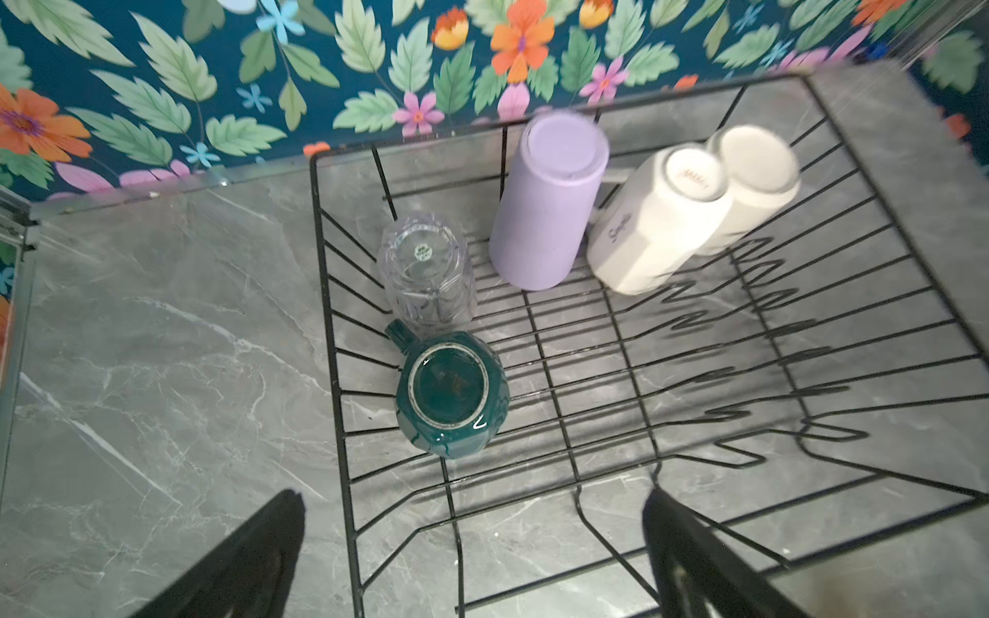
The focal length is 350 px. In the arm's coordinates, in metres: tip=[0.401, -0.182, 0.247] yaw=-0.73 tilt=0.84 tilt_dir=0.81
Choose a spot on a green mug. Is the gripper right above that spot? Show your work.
Green mug: pixel (451, 397)
Going straight down, the gripper lands at: (469, 470)
Error right in the image ≈ -0.012 m
Error up in the image ≈ 0.040 m
Image right, in the arm's axes = (cos(yaw), sin(yaw)) = (cos(-0.73), sin(-0.73)) = (0.745, -0.667)
Image up, in the arm's axes = (-sin(yaw), cos(yaw)) = (0.667, 0.745)
Move = error right · image right + error up · image up = -0.012 · (0.745, -0.667) + 0.040 · (0.667, 0.745) = (0.018, 0.038) m
New position = tip + move = (0.401, -0.182) + (0.018, 0.038) = (0.419, -0.144) m
Length of the move = √(0.018² + 0.038²) = 0.042 m
Lined up (within 0.02 m)? 0.042 ≥ 0.02, so no
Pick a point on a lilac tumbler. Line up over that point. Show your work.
Lilac tumbler: pixel (561, 155)
Going straight down, the gripper lands at: (469, 470)
Error right in the image ≈ 0.057 m
Error up in the image ≈ 0.182 m
Image right, in the arm's axes = (cos(yaw), sin(yaw)) = (cos(-0.73), sin(-0.73)) = (0.745, -0.667)
Image up, in the arm's axes = (-sin(yaw), cos(yaw)) = (0.667, 0.745)
Move = error right · image right + error up · image up = 0.057 · (0.745, -0.667) + 0.182 · (0.667, 0.745) = (0.164, 0.098) m
New position = tip + move = (0.401, -0.182) + (0.164, 0.098) = (0.565, -0.084) m
Length of the move = √(0.164² + 0.098²) = 0.191 m
Already lined up (within 0.02 m)? 0.191 ≥ 0.02, so no
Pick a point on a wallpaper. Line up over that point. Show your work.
Wallpaper: pixel (146, 91)
Going straight down, the gripper lands at: (469, 470)
Error right in the image ≈ -0.301 m
Error up in the image ≈ 0.306 m
Image right, in the arm's axes = (cos(yaw), sin(yaw)) = (cos(-0.73), sin(-0.73)) = (0.745, -0.667)
Image up, in the arm's axes = (-sin(yaw), cos(yaw)) = (0.667, 0.745)
Move = error right · image right + error up · image up = -0.301 · (0.745, -0.667) + 0.306 · (0.667, 0.745) = (-0.020, 0.429) m
New position = tip + move = (0.401, -0.182) + (-0.020, 0.429) = (0.381, 0.247) m
Length of the move = √((-0.020)² + 0.429²) = 0.429 m
Already lined up (within 0.02 m)? 0.429 ≥ 0.02, so no
